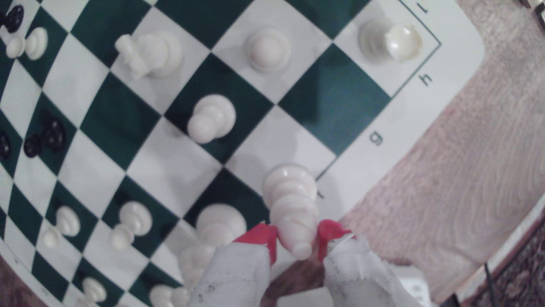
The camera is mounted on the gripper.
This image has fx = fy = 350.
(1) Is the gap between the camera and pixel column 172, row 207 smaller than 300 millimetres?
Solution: Yes
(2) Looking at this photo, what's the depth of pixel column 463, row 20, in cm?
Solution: About 13.8 centimetres
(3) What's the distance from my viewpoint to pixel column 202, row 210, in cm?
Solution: About 16.8 centimetres
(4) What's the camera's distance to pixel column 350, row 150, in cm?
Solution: About 16.0 centimetres
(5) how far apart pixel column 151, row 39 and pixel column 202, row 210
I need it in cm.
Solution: About 8.7 centimetres
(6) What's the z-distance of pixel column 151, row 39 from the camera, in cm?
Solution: About 12.3 centimetres
